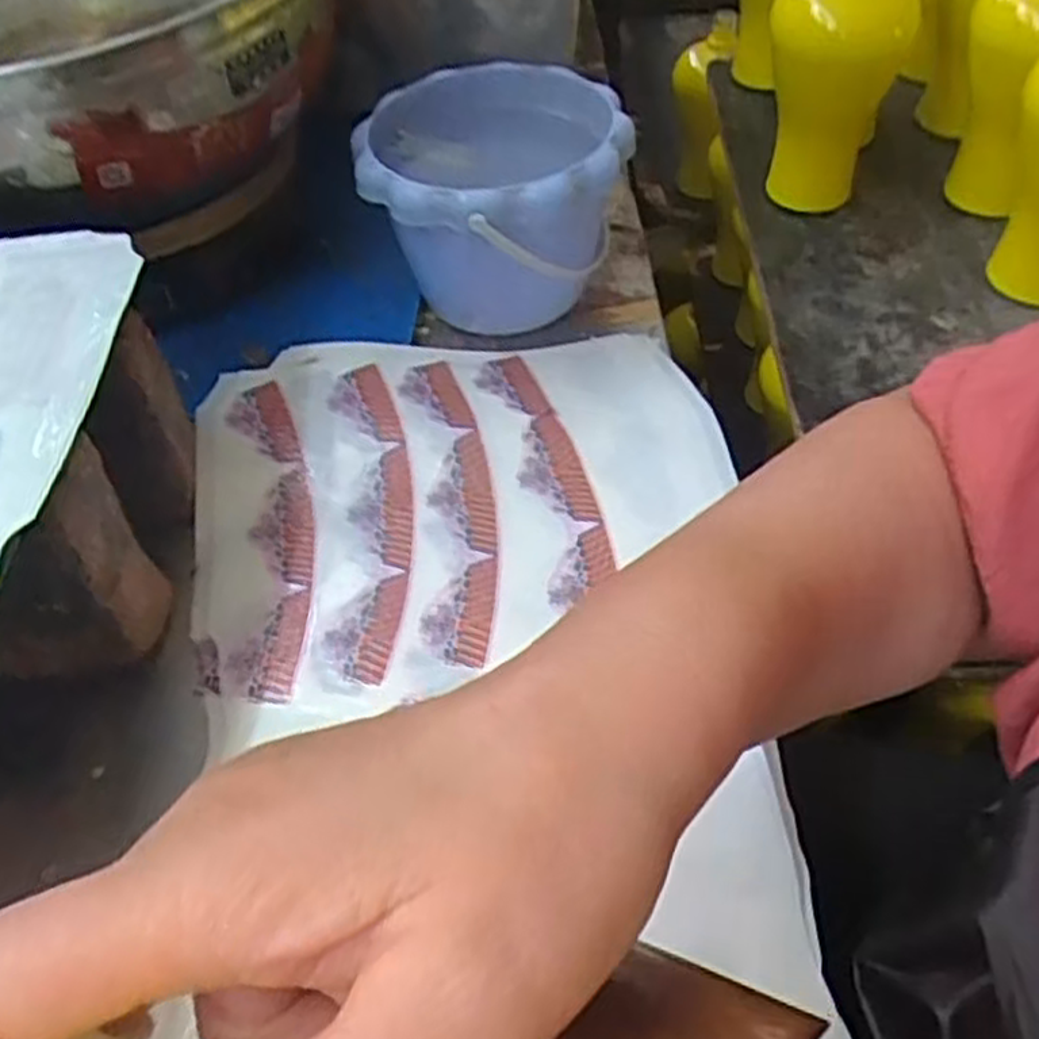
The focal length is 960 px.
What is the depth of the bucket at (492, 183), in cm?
58.2
